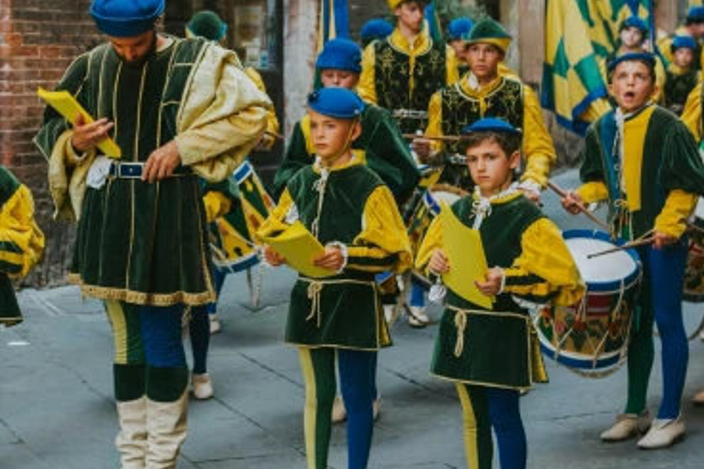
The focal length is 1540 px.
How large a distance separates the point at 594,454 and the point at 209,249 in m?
2.36

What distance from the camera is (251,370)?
27.7 ft

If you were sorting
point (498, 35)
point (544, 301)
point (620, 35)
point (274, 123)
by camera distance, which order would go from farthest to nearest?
point (620, 35)
point (498, 35)
point (274, 123)
point (544, 301)

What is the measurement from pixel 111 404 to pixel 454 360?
8.69 ft

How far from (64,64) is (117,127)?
4.75m

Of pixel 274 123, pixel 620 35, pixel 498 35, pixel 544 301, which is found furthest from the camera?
pixel 620 35

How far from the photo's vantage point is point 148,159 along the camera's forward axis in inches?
236

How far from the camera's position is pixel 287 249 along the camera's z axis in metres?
5.45

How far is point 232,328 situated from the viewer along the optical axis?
9.57 meters

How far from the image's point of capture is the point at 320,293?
5747 mm

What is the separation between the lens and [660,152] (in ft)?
22.6

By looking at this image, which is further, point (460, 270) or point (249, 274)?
point (249, 274)

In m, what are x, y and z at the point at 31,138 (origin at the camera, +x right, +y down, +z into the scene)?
(-2.21, -0.66, 10.50)

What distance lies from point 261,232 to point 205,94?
68cm

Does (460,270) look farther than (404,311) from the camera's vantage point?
No

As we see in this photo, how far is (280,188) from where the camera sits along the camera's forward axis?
21.8 feet

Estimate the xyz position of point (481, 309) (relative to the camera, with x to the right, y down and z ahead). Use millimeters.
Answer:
(455, 263, 5573)

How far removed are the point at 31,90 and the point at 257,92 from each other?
4693mm

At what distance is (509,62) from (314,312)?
1288 centimetres

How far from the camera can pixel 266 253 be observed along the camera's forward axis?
5.60m

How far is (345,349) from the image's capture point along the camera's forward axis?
5717 millimetres

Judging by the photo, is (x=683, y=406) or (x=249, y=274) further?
(x=249, y=274)

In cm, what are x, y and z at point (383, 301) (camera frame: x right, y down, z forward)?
(12, 26, 608)
